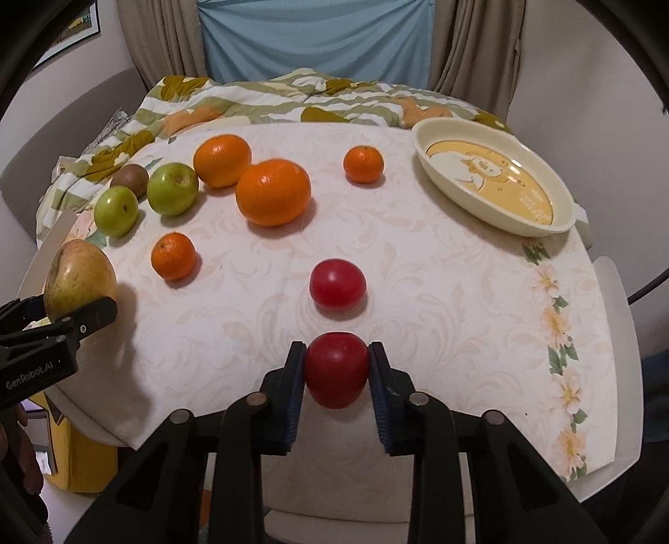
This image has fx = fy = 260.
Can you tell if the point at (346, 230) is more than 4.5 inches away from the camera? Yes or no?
yes
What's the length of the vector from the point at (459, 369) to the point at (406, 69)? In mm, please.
1583 millimetres
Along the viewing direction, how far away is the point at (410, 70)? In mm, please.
1023 millimetres
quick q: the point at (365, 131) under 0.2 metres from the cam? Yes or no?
no
